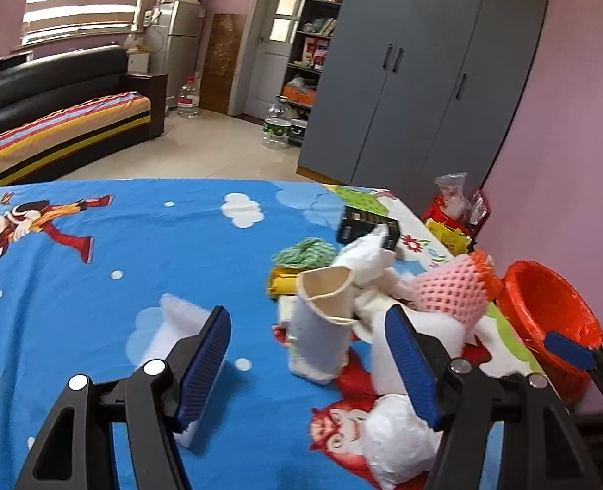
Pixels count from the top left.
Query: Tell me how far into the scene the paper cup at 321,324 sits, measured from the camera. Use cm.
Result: 18 cm
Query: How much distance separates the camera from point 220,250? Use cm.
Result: 33 cm
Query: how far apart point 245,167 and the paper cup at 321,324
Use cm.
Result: 189 cm
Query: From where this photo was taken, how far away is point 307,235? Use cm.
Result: 39 cm
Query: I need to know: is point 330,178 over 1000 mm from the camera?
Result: Yes
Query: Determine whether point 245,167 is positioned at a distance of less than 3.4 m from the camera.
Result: Yes
